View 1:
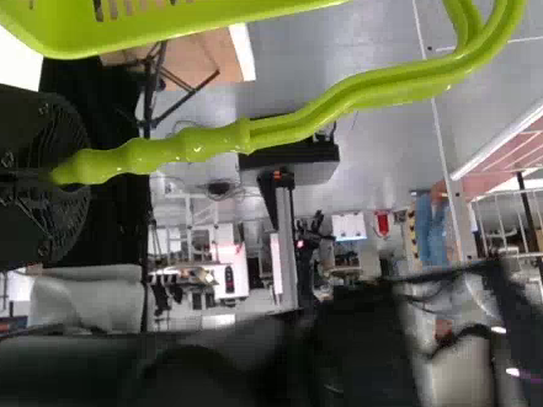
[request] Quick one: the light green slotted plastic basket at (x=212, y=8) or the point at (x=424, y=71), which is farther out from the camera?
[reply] The light green slotted plastic basket at (x=212, y=8)
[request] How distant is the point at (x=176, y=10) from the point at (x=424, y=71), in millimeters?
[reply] 267 mm
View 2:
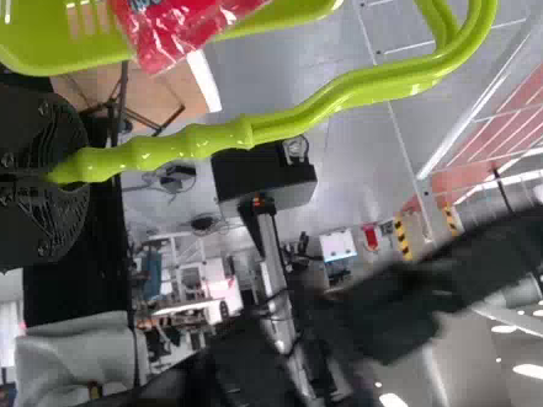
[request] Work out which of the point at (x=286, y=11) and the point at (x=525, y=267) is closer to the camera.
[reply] The point at (x=525, y=267)
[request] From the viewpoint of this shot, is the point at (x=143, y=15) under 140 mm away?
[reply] No
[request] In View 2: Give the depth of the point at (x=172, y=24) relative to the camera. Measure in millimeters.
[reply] 298 mm
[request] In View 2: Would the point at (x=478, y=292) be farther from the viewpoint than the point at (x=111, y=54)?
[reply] No
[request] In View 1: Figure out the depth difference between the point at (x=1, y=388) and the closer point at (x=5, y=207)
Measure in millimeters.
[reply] 77 mm
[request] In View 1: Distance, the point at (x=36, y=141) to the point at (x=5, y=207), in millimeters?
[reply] 34 mm
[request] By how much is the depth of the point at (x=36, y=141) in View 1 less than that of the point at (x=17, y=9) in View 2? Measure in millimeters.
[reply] 141 mm
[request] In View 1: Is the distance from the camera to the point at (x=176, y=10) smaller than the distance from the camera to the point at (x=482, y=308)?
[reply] No
